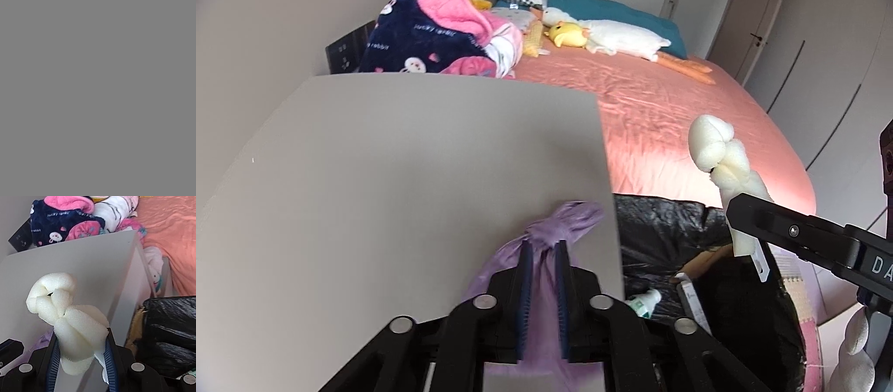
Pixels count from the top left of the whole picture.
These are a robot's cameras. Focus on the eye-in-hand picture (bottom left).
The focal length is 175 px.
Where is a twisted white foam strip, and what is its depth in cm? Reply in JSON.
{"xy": [66, 325], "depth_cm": 11.2}
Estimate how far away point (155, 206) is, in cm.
84.7
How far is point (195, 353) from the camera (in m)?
0.346
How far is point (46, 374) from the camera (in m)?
0.076
